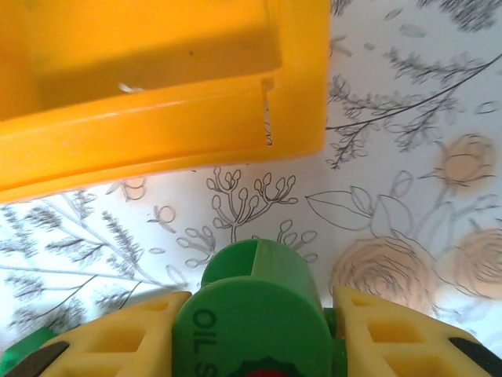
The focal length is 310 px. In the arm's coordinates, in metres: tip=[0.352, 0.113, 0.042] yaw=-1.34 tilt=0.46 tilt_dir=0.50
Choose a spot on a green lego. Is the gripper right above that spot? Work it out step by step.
Green lego: at (267, 268)
Where the gripper would land: (257, 305)
Offset right in the image ≈ 0.004 m
Offset up in the image ≈ 0.014 m
Image right, in the arm's axes = (cos(yaw), sin(yaw)) = (cos(-1.34), sin(-1.34)) = (0.229, -0.973)
Image up, in the arm's axes = (-sin(yaw), cos(yaw)) = (0.973, 0.229)
Move = offset right × image right + offset up × image up = 0.004 × (0.229, -0.973) + 0.014 × (0.973, 0.229) = (0.015, -0.001) m
New position = tip + move = (0.352, 0.113) + (0.015, -0.001) = (0.367, 0.112) m
Length of the move = √(0.015² + (-0.001)²) = 0.015 m
Lined up (within 0.02 m)? 0.015 < 0.02, so yes
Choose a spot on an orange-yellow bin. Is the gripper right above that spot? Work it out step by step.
Orange-yellow bin: at (158, 133)
Where the gripper would land: (257, 305)
Offset right in the image ≈ -0.026 m
Offset up in the image ≈ 0.051 m
Image right, in the arm's axes = (cos(yaw), sin(yaw)) = (cos(-1.34), sin(-1.34)) = (0.229, -0.973)
Image up, in the arm's axes = (-sin(yaw), cos(yaw)) = (0.973, 0.229)
Move = offset right × image right + offset up × image up = -0.026 × (0.229, -0.973) + 0.051 × (0.973, 0.229) = (0.044, 0.037) m
New position = tip + move = (0.352, 0.113) + (0.044, 0.037) = (0.396, 0.150) m
Length of the move = √(0.044² + 0.037²) = 0.057 m
Lined up (within 0.02 m)? 0.057 ≥ 0.02, so no
